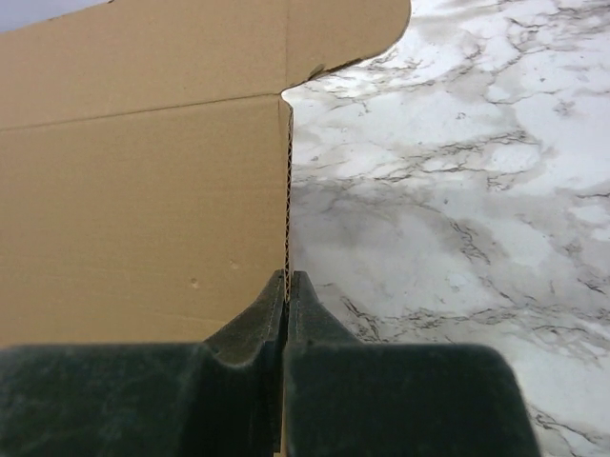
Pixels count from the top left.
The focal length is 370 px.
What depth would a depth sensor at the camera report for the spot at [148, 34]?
17.5 cm
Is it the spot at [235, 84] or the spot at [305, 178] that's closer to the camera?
the spot at [235, 84]
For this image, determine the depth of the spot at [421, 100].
34.3 cm
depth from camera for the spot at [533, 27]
34.0 cm
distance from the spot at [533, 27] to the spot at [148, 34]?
34.1 cm
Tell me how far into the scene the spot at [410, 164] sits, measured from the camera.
32.1 cm
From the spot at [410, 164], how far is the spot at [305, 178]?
9.4 cm
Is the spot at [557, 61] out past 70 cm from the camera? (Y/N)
N
